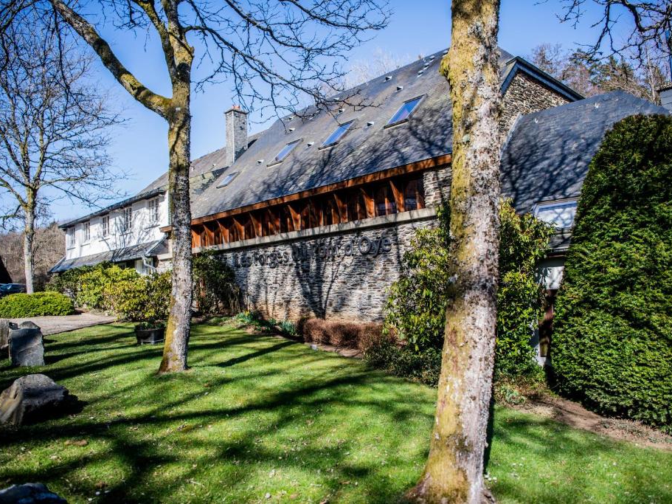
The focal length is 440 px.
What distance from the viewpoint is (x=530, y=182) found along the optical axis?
10488mm

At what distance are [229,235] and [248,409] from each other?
42.5ft

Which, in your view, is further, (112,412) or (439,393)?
(112,412)

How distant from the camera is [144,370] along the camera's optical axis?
26.4 ft

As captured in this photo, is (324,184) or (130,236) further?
(130,236)

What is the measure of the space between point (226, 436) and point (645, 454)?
17.1 ft

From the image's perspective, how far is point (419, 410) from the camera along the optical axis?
22.0 ft

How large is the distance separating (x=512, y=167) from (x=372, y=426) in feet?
27.5

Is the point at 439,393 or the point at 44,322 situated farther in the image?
the point at 44,322

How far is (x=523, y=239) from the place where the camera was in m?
8.14

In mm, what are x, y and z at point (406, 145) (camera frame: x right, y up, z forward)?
(2039, 3101, 12645)

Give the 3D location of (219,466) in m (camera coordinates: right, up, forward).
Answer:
(-1.26, -2.32, 4.78)

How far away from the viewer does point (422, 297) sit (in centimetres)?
912

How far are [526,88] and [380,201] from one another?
6223mm

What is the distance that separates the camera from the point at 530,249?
8.25 meters

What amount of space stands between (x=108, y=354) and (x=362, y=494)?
24.4ft

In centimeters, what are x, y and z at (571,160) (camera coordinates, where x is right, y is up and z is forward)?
(560, 217, 1024)

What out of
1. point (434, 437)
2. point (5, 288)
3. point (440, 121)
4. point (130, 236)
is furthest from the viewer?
point (5, 288)

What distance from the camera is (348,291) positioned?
13.3m

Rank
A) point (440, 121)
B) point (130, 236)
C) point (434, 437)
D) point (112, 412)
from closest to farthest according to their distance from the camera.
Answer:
point (434, 437), point (112, 412), point (440, 121), point (130, 236)

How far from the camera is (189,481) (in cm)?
447

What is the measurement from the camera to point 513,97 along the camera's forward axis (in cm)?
1328

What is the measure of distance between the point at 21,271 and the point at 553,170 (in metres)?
60.7
